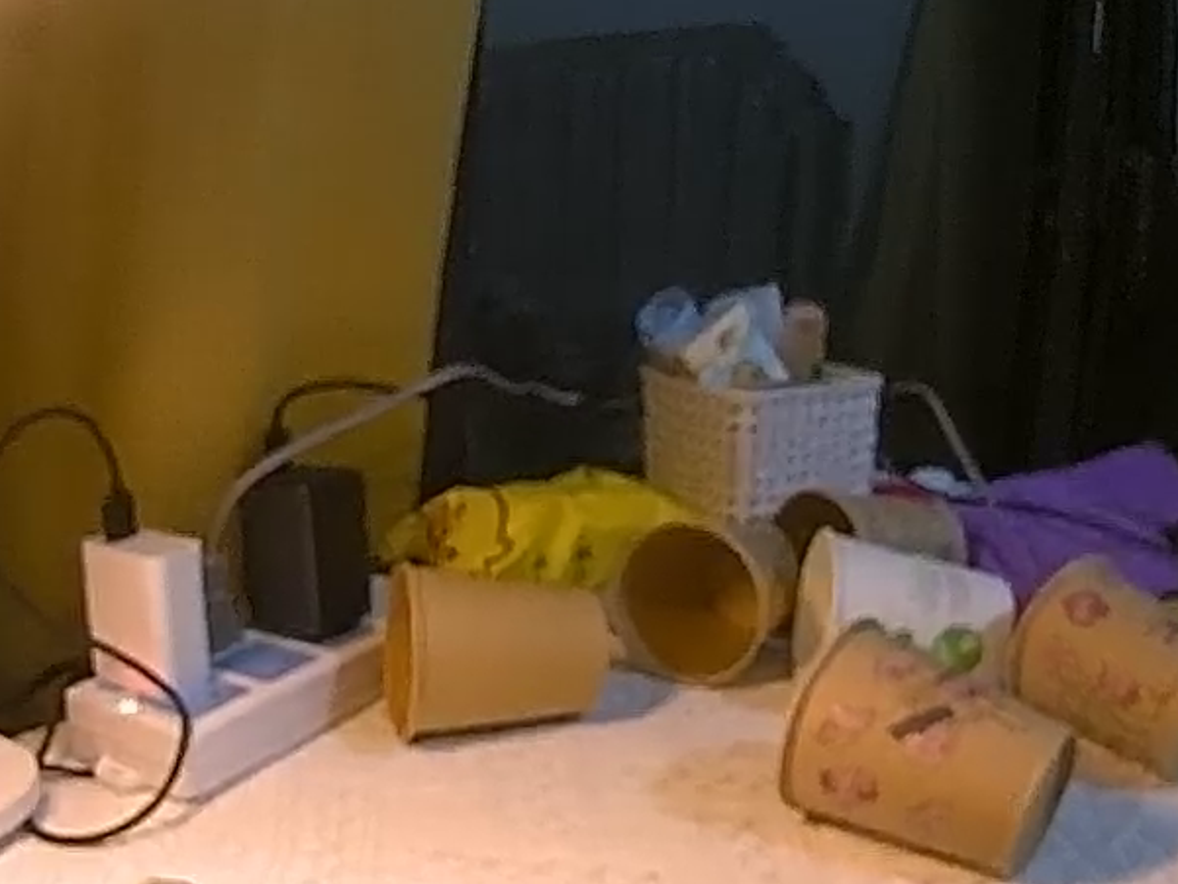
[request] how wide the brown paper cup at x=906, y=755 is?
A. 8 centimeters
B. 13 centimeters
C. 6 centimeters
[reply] C. 6 centimeters
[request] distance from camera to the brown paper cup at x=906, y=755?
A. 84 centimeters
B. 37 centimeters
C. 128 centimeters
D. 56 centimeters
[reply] B. 37 centimeters
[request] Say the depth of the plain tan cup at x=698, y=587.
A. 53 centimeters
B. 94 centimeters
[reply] A. 53 centimeters
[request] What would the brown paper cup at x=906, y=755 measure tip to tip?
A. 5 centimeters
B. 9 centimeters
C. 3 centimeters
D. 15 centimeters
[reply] B. 9 centimeters
